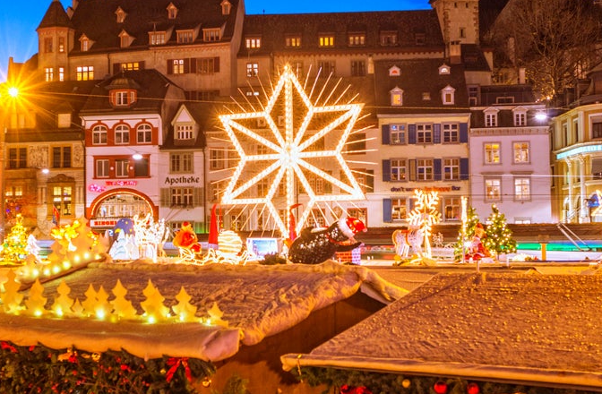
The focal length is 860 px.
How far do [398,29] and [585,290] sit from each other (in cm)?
6195

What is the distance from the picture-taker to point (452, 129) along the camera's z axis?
50.3 metres

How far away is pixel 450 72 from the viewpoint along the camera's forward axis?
5212 centimetres

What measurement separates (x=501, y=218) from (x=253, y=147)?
100 ft

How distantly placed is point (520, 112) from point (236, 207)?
57.2 feet

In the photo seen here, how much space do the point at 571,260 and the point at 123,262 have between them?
22100 millimetres

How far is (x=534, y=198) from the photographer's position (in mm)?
49808

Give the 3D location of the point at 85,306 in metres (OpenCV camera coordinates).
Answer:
(-1.84, 0.94, 7.36)

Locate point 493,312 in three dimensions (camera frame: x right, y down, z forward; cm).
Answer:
(141, 85, 637)

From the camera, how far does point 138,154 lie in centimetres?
5272

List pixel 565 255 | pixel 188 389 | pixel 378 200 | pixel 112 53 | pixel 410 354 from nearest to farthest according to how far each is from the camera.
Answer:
pixel 410 354 → pixel 188 389 → pixel 565 255 → pixel 378 200 → pixel 112 53

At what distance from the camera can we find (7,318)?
7721 mm

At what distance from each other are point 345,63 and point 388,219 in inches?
770

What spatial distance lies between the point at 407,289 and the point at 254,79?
56.7 m

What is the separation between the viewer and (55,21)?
67014mm

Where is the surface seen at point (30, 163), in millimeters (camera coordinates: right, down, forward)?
(-17213, -2138, 54408)

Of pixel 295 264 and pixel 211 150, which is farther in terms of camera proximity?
pixel 211 150

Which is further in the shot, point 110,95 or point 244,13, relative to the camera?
point 244,13

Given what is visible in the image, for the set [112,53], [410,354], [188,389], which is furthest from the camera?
[112,53]

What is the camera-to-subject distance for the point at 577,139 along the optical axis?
52.0 meters

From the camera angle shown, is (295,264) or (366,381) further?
(295,264)

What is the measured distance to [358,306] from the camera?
8000 mm

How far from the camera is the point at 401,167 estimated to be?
5010 cm
